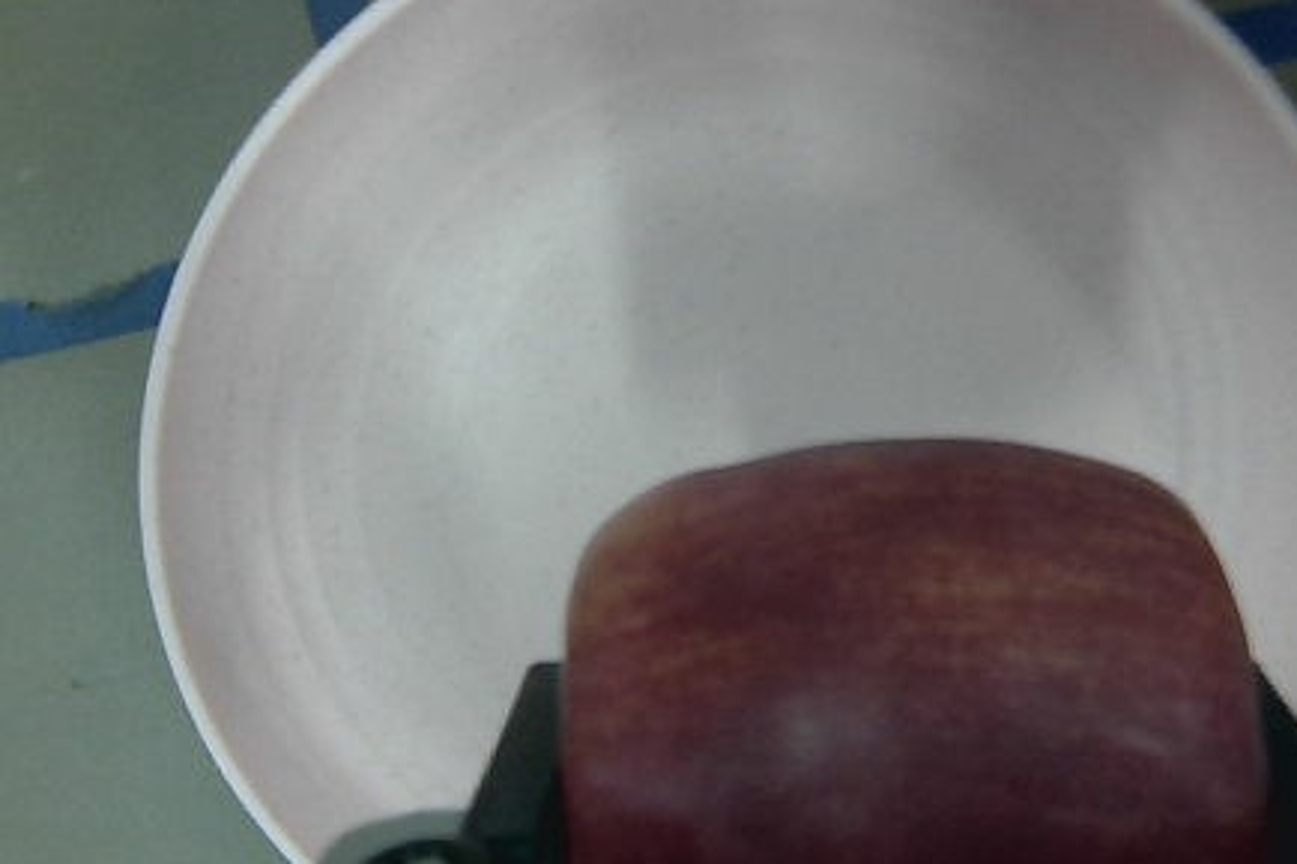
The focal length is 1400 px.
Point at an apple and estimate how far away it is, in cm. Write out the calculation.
Location: (915, 763)
Opposite edges: (563, 777), (1265, 777)
Span in the image = 1265 - 563 = 702 px
Real span: about 6.1 cm
Distance = focal length * real span / span in the image = 1400 * 6.1 / 702 = 12.2 cm
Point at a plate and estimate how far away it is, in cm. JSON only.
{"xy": [748, 156], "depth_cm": 22.5}
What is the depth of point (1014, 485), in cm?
13.2
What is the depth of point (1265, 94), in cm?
20.5
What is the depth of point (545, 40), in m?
0.209
